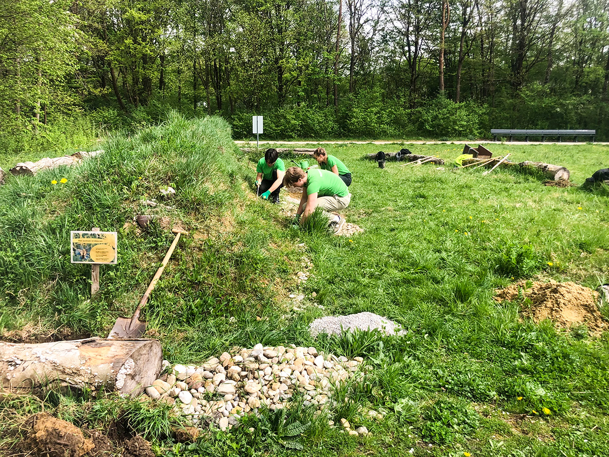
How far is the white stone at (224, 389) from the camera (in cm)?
251.6
